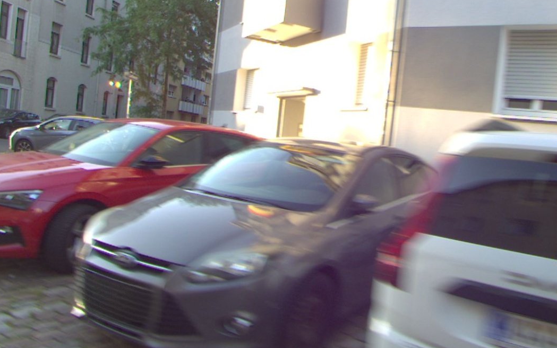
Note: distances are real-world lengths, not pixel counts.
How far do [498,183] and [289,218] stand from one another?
188 centimetres

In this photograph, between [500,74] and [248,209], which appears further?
[500,74]

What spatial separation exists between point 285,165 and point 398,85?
492 centimetres

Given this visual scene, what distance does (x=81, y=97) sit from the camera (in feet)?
137

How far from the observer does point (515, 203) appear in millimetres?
1994

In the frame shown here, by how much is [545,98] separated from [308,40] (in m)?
6.17

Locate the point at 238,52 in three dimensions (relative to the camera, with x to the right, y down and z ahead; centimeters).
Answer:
(-127, -384, 1729)

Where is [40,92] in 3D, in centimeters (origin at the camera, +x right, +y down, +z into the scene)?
(-1546, -518, 3625)

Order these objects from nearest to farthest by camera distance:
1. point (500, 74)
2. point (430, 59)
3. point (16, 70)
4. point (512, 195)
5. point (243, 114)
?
point (512, 195), point (500, 74), point (430, 59), point (243, 114), point (16, 70)

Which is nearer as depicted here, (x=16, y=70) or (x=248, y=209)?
(x=248, y=209)

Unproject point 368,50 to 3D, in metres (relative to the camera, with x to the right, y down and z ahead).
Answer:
(1.82, -2.41, 10.38)

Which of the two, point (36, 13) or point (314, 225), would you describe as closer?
point (314, 225)

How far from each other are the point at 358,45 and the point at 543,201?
901 centimetres

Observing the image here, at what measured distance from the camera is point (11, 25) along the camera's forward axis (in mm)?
32810

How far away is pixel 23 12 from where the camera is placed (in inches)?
1323

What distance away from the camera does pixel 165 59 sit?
932 inches

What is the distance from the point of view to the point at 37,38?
116 ft

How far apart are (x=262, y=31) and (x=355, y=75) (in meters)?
2.79

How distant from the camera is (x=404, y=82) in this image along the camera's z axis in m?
8.61

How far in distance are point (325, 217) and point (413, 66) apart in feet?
18.3

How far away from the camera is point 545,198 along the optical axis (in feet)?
6.28

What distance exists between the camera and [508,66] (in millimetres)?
7888

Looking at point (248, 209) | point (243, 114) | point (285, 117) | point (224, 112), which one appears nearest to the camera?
point (248, 209)
